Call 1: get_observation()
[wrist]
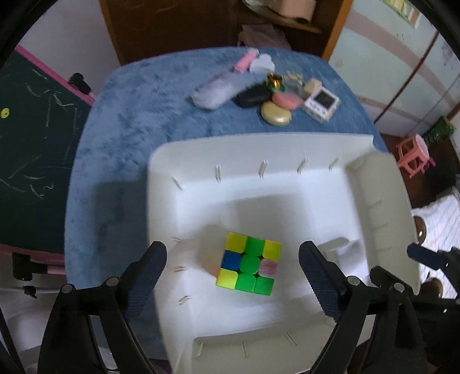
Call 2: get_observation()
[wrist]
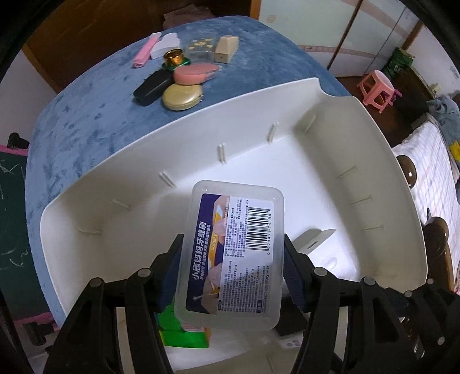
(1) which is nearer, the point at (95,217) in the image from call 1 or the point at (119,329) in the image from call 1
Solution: point at (119,329) in the image from call 1
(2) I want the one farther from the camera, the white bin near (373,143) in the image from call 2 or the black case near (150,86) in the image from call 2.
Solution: black case
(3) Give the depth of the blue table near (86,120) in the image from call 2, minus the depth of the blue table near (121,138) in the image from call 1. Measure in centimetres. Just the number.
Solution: -6.6
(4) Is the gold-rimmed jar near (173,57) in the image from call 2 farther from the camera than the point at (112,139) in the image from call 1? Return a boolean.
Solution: false
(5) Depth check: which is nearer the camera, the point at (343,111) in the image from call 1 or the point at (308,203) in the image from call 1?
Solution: point at (308,203) in the image from call 1
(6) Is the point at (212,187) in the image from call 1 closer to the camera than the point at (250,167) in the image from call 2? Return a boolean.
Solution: false
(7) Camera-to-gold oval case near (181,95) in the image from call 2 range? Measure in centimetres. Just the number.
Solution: 19.0
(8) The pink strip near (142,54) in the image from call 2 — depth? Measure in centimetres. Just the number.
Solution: 21.2
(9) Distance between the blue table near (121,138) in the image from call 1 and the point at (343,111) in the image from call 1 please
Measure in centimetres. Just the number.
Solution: 44.1
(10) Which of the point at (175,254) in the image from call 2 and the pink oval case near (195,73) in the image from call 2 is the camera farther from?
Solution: pink oval case near (195,73) in the image from call 2
